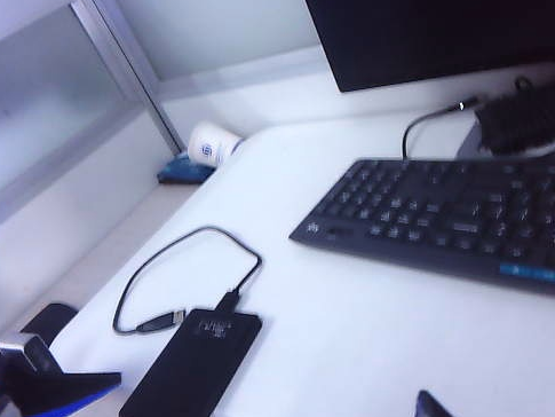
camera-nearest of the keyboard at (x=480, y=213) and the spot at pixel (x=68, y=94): The keyboard at (x=480, y=213).
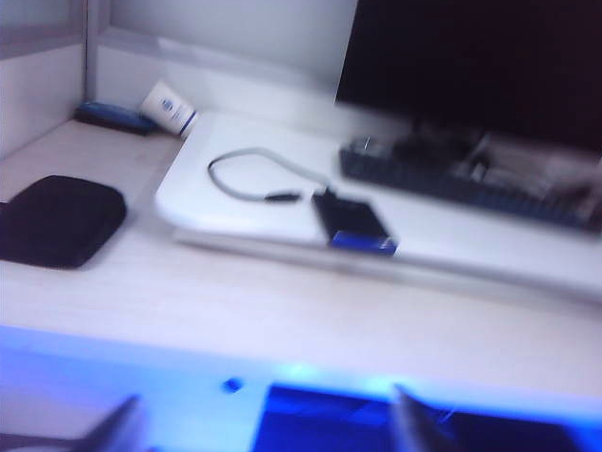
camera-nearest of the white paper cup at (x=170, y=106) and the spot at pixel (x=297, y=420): The white paper cup at (x=170, y=106).
